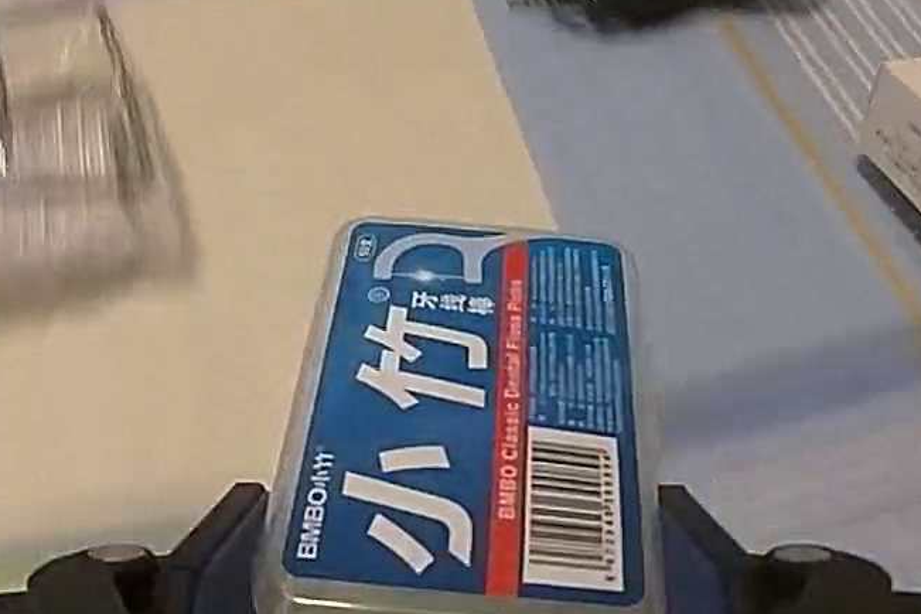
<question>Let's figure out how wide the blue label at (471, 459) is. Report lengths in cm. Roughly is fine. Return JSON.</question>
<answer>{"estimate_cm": 5}</answer>
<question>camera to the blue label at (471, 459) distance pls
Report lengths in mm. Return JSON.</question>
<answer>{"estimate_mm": 140}</answer>
